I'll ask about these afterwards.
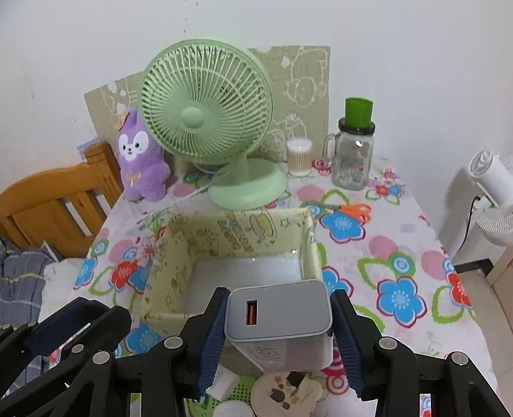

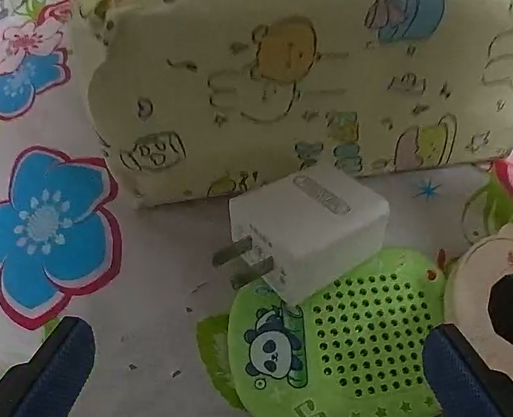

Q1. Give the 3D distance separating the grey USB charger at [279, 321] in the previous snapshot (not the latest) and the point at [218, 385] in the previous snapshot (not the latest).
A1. About 20.0 centimeters, straight-line.

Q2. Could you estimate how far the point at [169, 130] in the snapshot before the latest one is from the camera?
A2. Close to 35.9 centimeters.

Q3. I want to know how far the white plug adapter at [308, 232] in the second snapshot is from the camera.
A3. Roughly 13.4 centimeters.

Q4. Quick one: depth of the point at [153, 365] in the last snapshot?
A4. Looks like 13.9 centimeters.

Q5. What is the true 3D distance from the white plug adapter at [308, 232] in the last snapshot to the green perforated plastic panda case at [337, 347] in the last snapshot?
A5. roughly 4.4 centimeters

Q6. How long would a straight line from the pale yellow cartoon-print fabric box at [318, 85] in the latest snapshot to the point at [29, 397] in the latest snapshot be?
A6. Looks like 12.0 centimeters.

